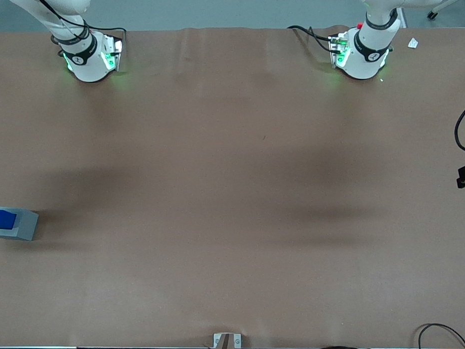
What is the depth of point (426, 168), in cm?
114.6
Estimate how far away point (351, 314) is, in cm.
98.1
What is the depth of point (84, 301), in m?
1.01
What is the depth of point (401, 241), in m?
1.05
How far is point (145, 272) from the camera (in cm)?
103.9
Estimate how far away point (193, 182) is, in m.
1.14
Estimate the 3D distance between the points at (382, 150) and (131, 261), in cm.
93.2
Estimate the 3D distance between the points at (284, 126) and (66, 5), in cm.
77.9
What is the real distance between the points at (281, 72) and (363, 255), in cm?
73.9
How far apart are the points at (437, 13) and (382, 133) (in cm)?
188.8
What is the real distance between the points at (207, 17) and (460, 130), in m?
1.90
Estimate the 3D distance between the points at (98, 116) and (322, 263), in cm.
95.0
